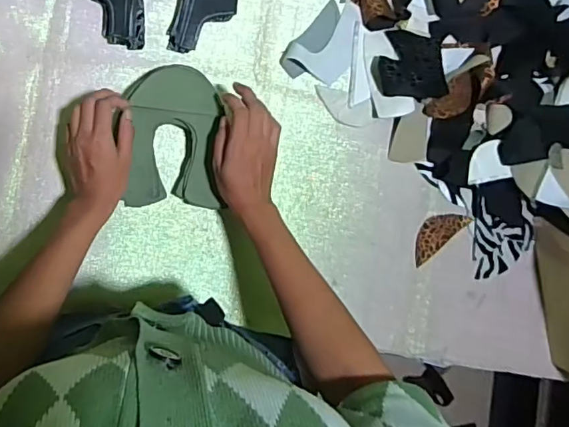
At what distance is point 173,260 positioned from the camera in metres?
0.654

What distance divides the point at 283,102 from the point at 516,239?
0.383m

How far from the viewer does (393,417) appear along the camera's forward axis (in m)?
0.409

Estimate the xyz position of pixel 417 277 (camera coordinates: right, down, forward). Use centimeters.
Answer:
(17.3, 8.0, 75.4)

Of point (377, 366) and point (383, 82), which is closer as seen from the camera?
point (377, 366)

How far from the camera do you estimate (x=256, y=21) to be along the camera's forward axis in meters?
0.643

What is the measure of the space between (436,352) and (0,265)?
1.952ft

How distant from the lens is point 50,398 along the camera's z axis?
26.8 centimetres

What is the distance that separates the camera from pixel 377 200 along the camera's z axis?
723mm

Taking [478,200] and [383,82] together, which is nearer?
[383,82]

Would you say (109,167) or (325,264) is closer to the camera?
(109,167)

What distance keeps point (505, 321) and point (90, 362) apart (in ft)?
2.144

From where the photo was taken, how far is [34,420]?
0.252 meters

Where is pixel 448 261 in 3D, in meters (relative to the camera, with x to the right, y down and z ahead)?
(0.217, 0.059, 0.763)

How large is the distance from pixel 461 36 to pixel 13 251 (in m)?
0.665

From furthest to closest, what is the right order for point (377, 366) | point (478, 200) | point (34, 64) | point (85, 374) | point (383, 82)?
point (478, 200), point (383, 82), point (34, 64), point (377, 366), point (85, 374)

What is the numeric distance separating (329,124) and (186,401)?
18.23 inches

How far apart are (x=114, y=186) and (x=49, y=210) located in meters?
0.139

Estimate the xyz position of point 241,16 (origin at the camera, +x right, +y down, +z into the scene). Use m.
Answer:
(-0.057, -0.263, 0.637)

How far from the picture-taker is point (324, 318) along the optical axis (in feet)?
1.635

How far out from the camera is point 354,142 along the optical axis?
70.1 cm

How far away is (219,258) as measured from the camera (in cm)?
66.5

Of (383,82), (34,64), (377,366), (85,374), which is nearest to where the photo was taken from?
(85,374)
